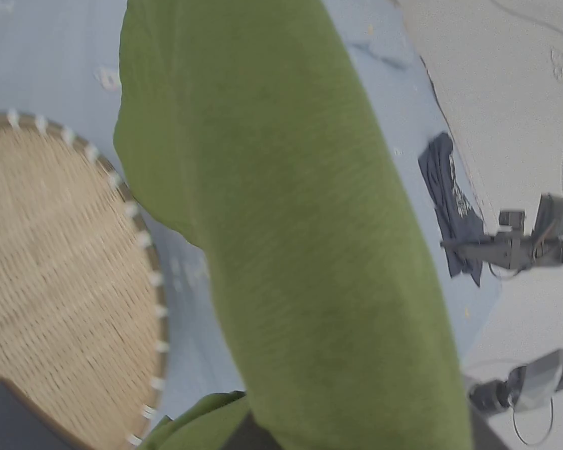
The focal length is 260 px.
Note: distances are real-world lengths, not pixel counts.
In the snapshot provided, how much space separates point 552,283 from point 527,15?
112.0cm

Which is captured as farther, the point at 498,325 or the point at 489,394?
the point at 498,325

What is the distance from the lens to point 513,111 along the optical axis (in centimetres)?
67.4

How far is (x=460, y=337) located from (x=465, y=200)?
0.487 m

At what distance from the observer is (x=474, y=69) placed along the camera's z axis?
2.512 ft

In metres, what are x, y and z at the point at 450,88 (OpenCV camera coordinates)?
(0.729, -0.599, 0.883)

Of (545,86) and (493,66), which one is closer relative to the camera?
(545,86)

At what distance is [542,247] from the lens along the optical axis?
28.3cm

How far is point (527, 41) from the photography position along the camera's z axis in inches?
21.30

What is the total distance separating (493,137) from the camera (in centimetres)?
76.7

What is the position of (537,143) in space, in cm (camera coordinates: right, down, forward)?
(93.1, -26.8, 62.2)

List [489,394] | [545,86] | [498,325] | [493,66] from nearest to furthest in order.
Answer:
[489,394] → [545,86] → [493,66] → [498,325]

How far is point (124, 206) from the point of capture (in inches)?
8.65

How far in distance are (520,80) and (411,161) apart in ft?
2.180

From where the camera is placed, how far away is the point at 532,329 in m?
0.726

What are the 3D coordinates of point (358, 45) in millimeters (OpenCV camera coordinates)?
(202, -524, 623)

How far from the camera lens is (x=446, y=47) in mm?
847

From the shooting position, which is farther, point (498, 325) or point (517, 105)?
point (498, 325)

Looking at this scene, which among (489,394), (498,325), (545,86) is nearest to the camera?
(489,394)

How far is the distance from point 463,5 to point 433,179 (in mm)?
943

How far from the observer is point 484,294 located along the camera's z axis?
2.243ft

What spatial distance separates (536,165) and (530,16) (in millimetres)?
642

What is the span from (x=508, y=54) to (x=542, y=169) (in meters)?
0.510
